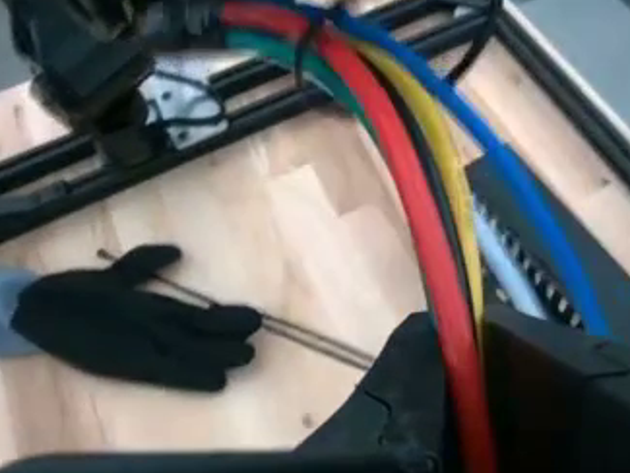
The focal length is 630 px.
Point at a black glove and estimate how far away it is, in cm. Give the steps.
Pixel: (134, 336)
Edge pixels: (21, 291), (256, 330)
Apparent span = √((256 − 21)² + (330 − 291)²) = 238 px
Physical span ≈ 19.1 cm
Depth = focal length × physical span / apparent span = 630 × 19.1 / 238 = 50.6 cm
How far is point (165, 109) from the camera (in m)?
0.579
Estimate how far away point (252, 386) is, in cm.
46.8
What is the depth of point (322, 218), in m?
0.539
